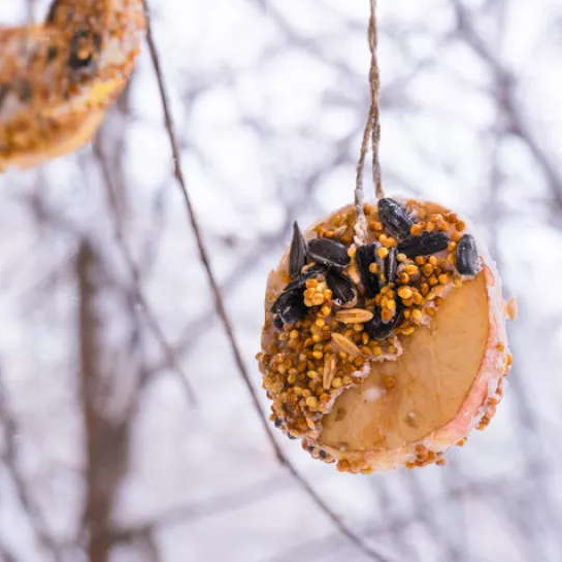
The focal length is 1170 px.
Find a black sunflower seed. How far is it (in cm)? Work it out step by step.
Location: (424, 243)
Edges: (399, 249), (450, 238)
Span in the image = √((450 - 399)² + (249 - 238)²) = 52 px
True span ≈ 1.2 cm
Distance from the camera = focal length · true span / span in the image = 1170 · 1.2 / 52 = 27.0 cm
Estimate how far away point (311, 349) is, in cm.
26.3
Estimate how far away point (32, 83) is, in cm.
32.9
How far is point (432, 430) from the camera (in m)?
0.25
